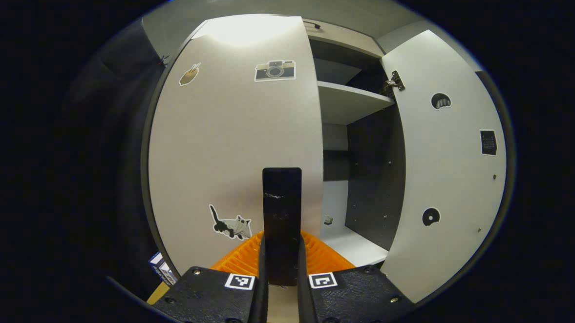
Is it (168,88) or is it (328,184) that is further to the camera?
(328,184)

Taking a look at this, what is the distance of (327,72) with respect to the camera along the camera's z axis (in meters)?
0.43

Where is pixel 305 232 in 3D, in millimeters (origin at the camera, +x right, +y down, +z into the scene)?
(18, 80, 138)

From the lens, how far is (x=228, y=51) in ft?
0.58

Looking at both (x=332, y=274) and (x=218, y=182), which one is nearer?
(x=332, y=274)

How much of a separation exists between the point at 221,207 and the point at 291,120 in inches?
5.57

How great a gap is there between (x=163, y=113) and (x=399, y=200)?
503mm

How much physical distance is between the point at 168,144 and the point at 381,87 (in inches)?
18.98

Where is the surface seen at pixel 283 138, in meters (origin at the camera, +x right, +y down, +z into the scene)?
(-0.004, -0.027, 0.160)

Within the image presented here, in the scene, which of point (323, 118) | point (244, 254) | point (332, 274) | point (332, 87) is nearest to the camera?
point (332, 274)

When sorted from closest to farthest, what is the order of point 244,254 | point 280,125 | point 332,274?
point 332,274 < point 244,254 < point 280,125

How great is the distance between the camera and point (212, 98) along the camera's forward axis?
174 mm

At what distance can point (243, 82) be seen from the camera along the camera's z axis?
0.17 meters

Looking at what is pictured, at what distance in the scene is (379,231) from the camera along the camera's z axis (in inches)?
13.50

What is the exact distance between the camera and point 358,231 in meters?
0.45

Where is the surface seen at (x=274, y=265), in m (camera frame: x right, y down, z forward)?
(-0.011, 0.106, 0.112)

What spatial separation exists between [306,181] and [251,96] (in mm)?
126

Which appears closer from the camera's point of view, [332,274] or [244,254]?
[332,274]

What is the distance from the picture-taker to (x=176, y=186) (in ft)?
0.56

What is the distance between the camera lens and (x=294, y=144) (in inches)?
6.24

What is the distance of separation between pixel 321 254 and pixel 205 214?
152 mm

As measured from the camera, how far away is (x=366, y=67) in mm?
345

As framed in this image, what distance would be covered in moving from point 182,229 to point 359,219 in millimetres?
504
